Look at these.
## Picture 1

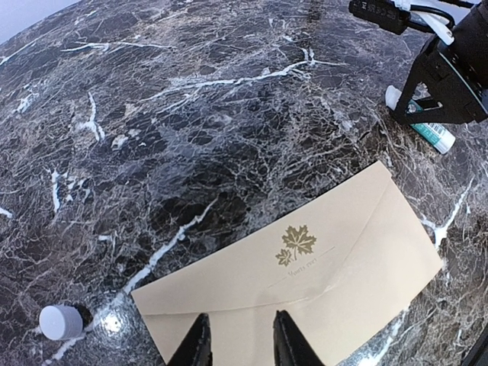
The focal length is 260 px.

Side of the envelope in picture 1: right.
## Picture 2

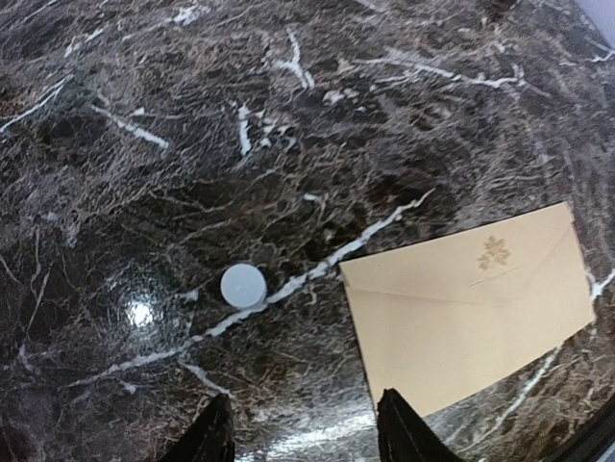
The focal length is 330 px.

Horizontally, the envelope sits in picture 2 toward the right.
